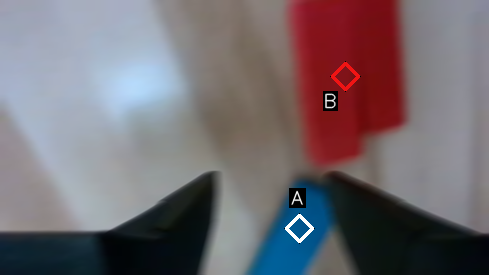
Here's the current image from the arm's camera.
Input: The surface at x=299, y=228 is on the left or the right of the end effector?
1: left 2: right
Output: 2
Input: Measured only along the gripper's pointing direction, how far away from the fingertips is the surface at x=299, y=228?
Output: 30 millimetres
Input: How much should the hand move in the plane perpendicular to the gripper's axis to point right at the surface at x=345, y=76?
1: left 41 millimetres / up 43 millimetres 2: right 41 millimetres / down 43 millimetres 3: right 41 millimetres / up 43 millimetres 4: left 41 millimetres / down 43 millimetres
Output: 3
